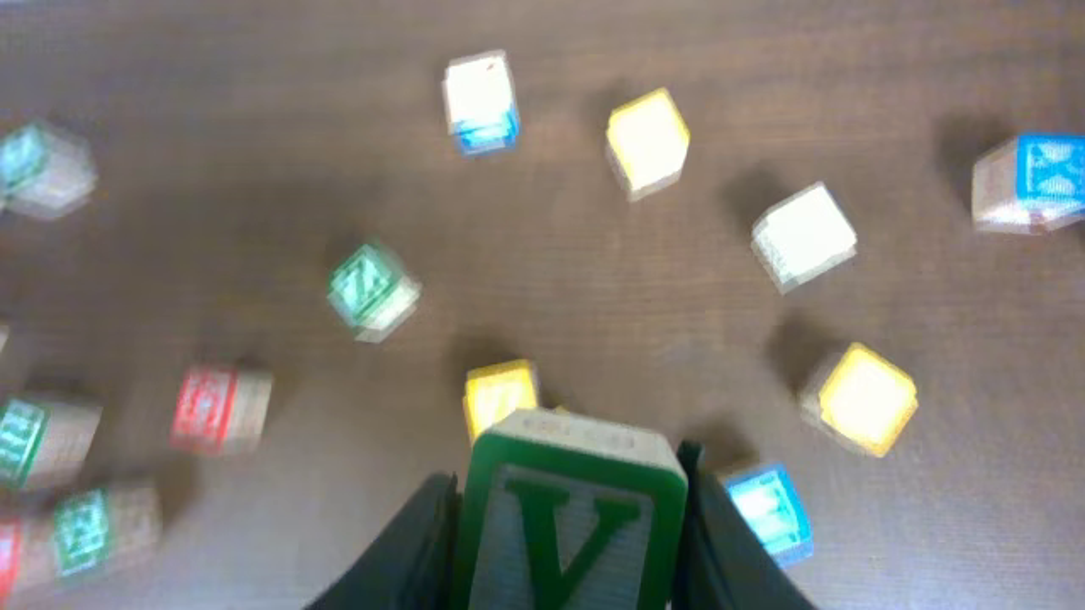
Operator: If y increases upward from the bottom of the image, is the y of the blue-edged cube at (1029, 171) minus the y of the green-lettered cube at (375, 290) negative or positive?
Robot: positive
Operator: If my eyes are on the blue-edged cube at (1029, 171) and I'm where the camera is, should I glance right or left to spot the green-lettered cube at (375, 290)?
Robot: left
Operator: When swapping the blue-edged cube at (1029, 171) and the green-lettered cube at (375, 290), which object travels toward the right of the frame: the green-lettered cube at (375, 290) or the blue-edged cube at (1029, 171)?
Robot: the green-lettered cube
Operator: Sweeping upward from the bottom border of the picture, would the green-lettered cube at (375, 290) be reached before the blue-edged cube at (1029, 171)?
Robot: yes
